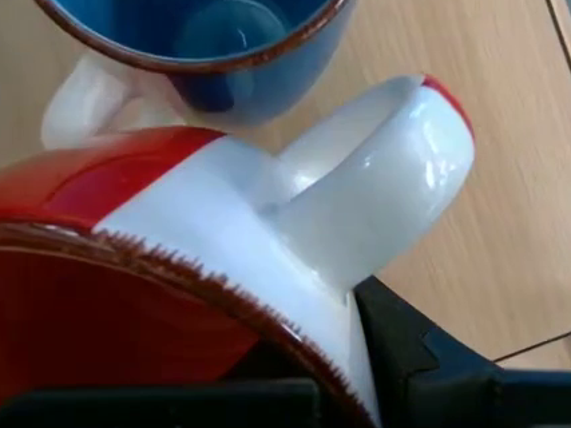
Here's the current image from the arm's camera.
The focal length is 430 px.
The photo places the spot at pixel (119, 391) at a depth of 3.6cm.
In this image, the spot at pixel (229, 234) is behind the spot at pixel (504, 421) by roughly 3.3cm.
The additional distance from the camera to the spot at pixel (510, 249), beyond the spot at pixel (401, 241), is 11.6cm.
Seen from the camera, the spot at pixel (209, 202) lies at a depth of 7.3cm.
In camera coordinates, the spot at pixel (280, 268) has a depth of 7.2cm.
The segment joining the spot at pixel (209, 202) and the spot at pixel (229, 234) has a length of 0.7cm.
